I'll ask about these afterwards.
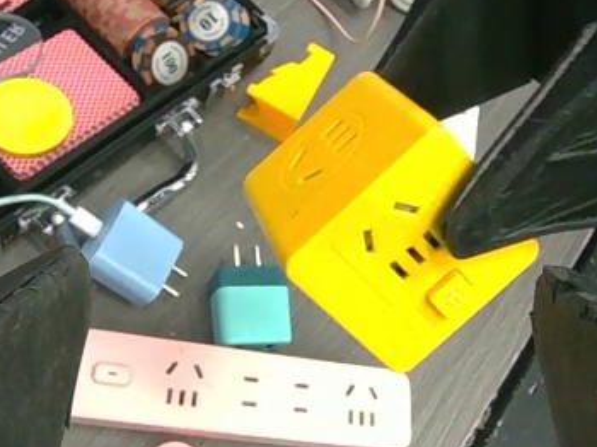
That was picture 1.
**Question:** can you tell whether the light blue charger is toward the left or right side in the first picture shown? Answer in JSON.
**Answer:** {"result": "left"}

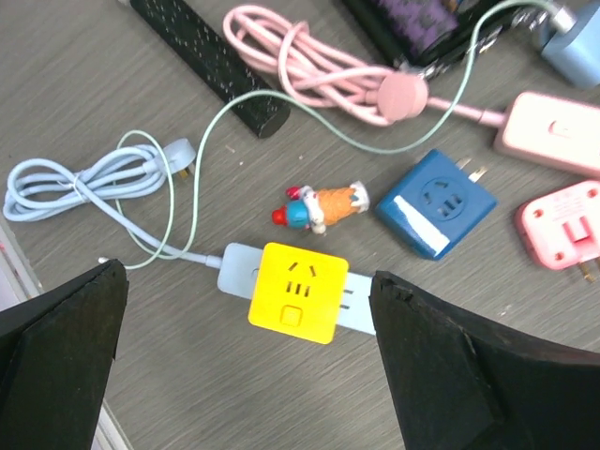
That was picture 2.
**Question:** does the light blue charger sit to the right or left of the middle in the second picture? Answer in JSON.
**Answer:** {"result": "right"}

